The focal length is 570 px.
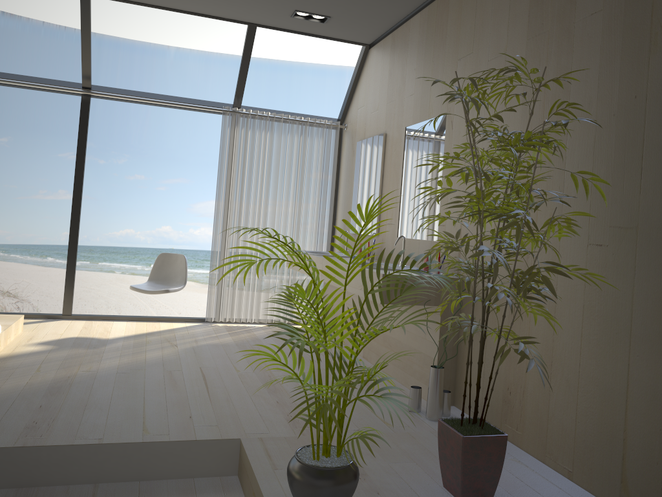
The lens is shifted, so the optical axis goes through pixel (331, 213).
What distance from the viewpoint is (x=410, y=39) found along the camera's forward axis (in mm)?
4524

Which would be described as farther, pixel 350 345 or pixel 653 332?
pixel 350 345

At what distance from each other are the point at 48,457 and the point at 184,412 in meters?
0.70

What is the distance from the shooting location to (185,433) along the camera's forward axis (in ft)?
8.83

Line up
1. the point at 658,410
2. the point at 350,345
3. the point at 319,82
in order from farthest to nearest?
1. the point at 319,82
2. the point at 350,345
3. the point at 658,410

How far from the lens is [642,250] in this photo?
7.34ft

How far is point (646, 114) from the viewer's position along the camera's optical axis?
2274mm

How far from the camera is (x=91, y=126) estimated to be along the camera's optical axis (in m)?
14.7

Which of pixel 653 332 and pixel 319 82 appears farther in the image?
pixel 319 82

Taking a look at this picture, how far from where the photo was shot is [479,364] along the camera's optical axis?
2300 mm

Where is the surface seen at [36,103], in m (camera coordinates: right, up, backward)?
(-7.25, 2.73, -14.09)

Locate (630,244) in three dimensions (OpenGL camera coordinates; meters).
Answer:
(1.20, -0.12, -2.30)

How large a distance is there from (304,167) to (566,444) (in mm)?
3750

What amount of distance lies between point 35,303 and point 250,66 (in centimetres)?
824

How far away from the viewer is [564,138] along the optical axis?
8.92 ft

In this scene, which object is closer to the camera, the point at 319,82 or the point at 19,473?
the point at 19,473

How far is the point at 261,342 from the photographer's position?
4.88 meters

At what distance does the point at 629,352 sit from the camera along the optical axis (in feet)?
7.42

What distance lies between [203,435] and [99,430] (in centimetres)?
48

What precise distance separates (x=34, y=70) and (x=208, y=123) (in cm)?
436

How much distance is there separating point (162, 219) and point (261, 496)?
13829 millimetres

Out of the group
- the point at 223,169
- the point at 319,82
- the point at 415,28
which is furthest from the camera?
the point at 319,82

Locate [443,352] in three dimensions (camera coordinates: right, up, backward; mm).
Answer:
(626, -767, -3177)
